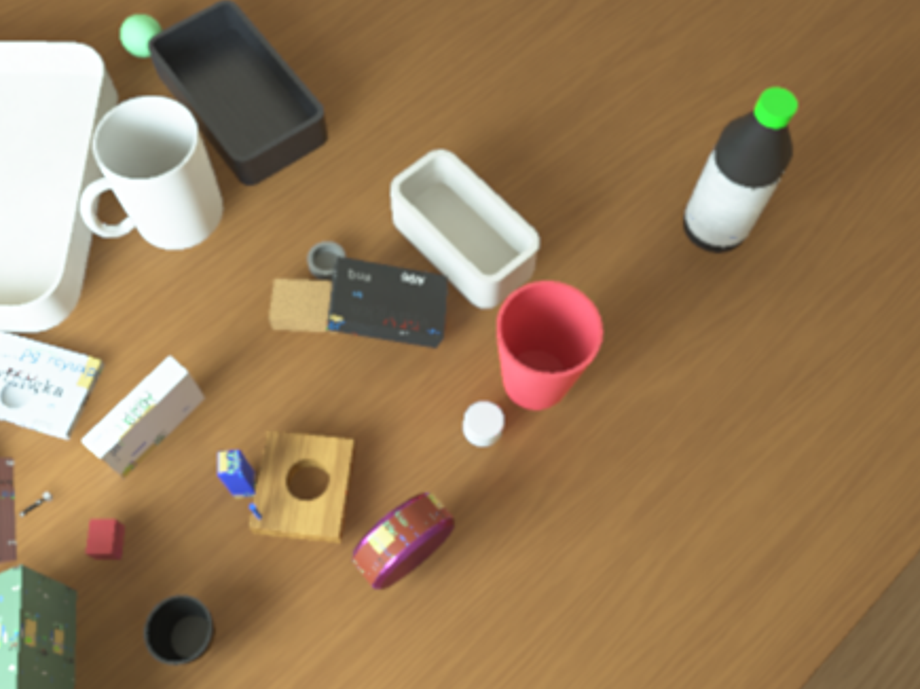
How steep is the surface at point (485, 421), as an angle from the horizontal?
1 deg.

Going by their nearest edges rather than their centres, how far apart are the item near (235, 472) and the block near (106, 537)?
4 inches.

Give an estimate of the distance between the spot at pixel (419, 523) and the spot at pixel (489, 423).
5 inches.

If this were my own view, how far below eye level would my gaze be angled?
66 deg.

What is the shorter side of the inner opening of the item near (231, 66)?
4 inches.

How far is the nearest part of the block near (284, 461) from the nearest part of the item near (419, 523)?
1 inch.

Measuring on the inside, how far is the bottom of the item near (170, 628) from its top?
2 inches.

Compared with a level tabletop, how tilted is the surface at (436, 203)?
0 deg.

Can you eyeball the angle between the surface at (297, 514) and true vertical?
90 deg.

